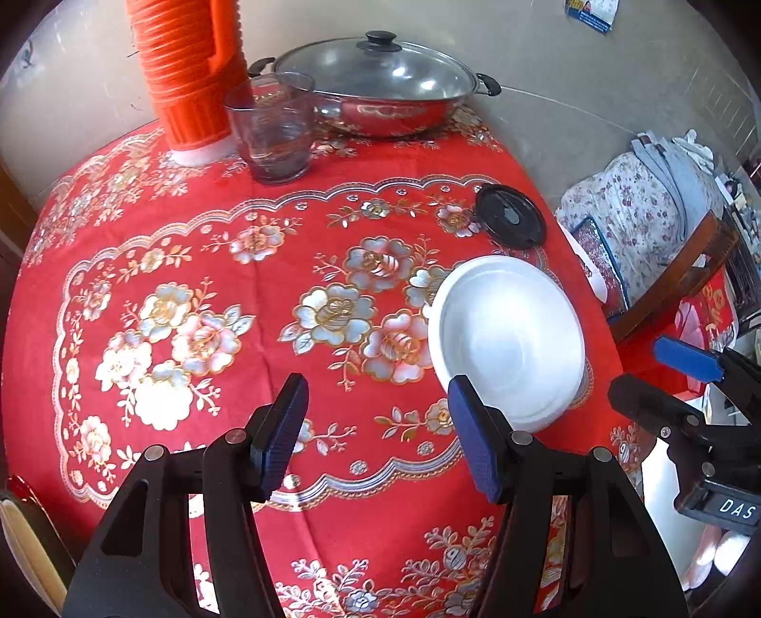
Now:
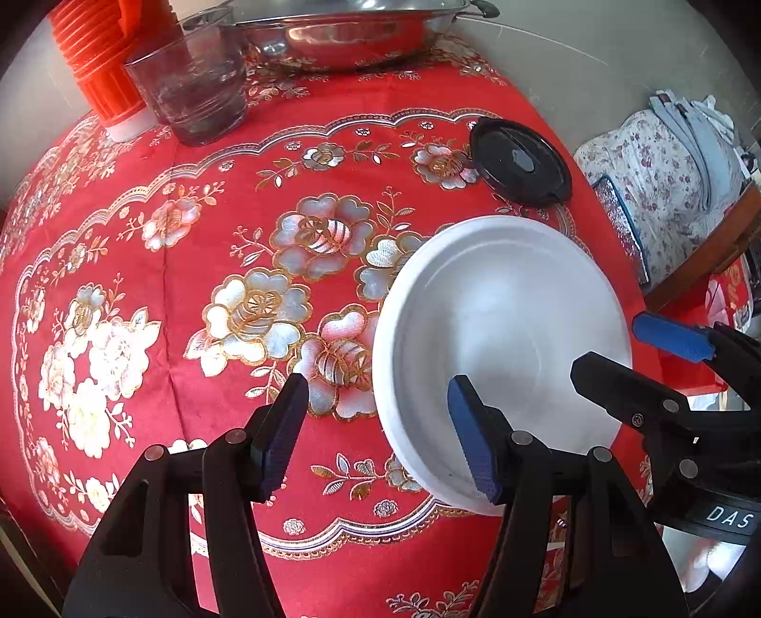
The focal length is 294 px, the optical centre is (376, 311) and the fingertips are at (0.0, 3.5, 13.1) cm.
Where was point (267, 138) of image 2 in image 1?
[331, 188]
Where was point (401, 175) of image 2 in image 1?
[429, 226]
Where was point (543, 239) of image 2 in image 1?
[525, 271]
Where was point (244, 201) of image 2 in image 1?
[320, 235]
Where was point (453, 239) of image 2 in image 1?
[466, 270]
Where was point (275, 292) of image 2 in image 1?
[349, 299]
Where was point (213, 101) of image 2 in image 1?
[289, 152]
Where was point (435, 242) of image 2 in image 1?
[459, 271]
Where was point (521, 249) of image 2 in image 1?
[512, 277]
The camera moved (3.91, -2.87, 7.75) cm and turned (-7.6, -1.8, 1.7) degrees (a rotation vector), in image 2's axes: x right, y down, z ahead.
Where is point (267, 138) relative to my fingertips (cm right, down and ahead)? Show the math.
Match in image 1: (331, 188)
Lens distortion: too large to triangulate
Depth ≈ 17.8 cm
Right of the camera ≈ -8.1 cm
Down from the camera ≈ -12.8 cm
From the fingertips = (right, down, depth) − fingertips = (-8.1, -12.8, 17.8) − (0.0, 3.5, 13.1) = (-8.1, -16.3, 4.7) cm
Between the fingers? no
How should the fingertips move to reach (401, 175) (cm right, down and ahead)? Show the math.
Match in image 1: (429, 226)
Lens distortion: small
Without the rotation = (429, 226) rotated by (7.6, 1.8, -1.7) degrees = (438, 179)
Disparity in x = 438 − 401 = 37 px
Pixels from centre = 438 − 376 = 62 px
Depth = (focal length × move right − pixels from centre × move ahead) / disparity = (294 × 3.91 − 62 × 7.75) / 37 = (1149.54 − 480.5) / 37 = 669.04 / 37 = 18.1 cm
Right of the camera ≈ 1.6 cm
Down from the camera ≈ -9.1 cm
From the fingertips = (right, down, depth) − fingertips = (1.6, -9.1, 18.1) − (0.0, 3.5, 13.1) = (1.6, -12.6, 5.0) cm
Between the fingers? no
